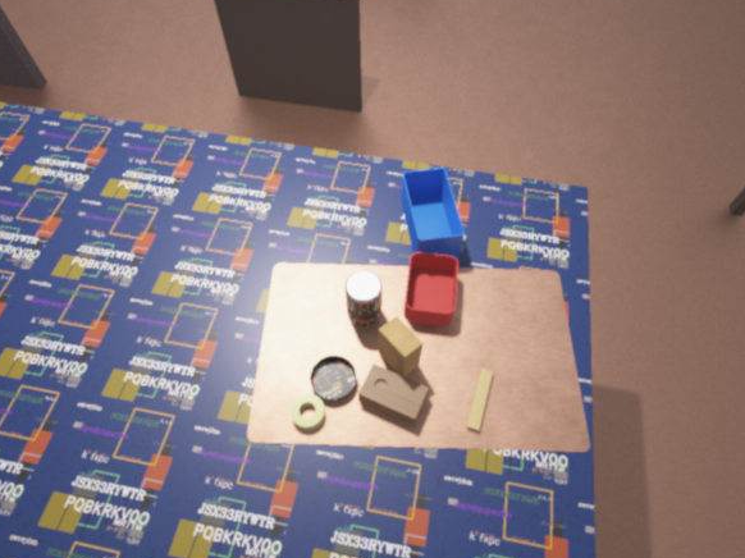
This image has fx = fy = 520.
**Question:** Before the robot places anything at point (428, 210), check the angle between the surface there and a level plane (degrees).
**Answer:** About 0 deg

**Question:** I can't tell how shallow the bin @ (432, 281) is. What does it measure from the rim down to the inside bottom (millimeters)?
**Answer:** About 52 mm

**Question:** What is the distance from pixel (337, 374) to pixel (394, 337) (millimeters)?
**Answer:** About 156 mm

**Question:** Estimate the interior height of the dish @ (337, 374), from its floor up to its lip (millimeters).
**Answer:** About 18 mm

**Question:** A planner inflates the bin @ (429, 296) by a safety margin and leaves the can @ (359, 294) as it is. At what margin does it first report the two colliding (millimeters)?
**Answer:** About 48 mm

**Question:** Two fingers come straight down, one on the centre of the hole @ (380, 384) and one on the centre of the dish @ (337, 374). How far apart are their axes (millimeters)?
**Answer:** About 96 mm

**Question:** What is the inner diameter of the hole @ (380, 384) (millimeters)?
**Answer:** About 24 mm

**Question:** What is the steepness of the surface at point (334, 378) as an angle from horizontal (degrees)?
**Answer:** About 0 deg

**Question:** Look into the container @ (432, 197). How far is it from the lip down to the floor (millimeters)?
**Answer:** About 88 mm

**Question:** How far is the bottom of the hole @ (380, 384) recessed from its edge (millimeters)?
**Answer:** About 6 mm

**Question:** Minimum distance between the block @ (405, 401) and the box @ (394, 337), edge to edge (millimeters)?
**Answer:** About 9 mm

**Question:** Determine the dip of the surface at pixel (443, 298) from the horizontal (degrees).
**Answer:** About 0 deg

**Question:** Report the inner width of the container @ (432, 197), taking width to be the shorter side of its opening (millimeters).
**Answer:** About 97 mm

